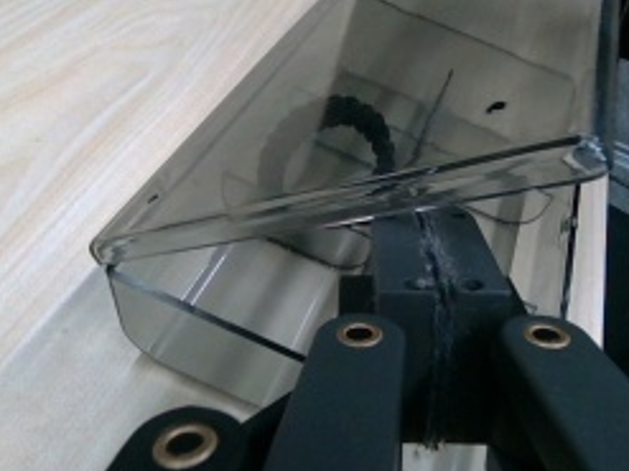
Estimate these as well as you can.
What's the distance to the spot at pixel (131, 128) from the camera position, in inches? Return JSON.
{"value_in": 9.6}
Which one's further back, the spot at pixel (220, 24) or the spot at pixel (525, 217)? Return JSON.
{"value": "spot at pixel (220, 24)"}
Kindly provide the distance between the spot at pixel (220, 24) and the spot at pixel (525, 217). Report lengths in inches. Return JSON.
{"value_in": 7.5}
